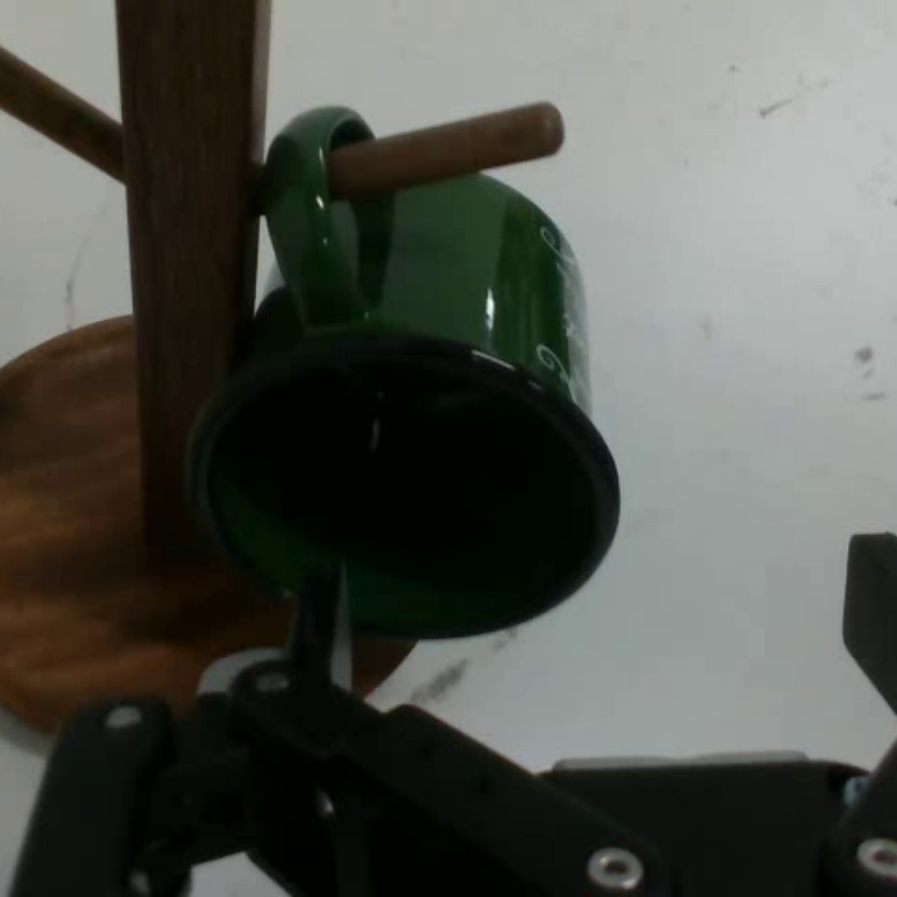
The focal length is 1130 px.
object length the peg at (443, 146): 4.3 cm
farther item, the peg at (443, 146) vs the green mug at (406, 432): the green mug
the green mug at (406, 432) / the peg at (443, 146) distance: 10.3 cm
